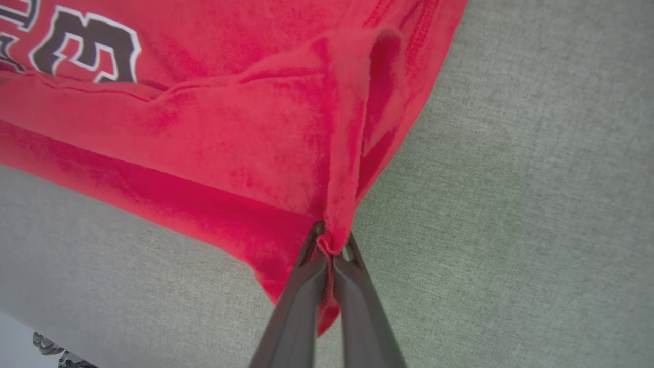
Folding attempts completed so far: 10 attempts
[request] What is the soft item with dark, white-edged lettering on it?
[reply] A red garment
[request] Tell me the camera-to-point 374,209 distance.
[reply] About 128mm from the camera.
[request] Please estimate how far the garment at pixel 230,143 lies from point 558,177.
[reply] Best guess: 160mm.
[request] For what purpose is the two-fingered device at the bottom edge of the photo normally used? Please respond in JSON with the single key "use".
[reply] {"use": "gripping and holding objects"}
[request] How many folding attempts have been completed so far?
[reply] 10 attempts
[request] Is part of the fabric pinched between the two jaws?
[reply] Yes, it is.
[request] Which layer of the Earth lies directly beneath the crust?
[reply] The mantle
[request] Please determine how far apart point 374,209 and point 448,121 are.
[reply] ~55mm
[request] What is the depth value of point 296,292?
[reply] I'd say 65mm.
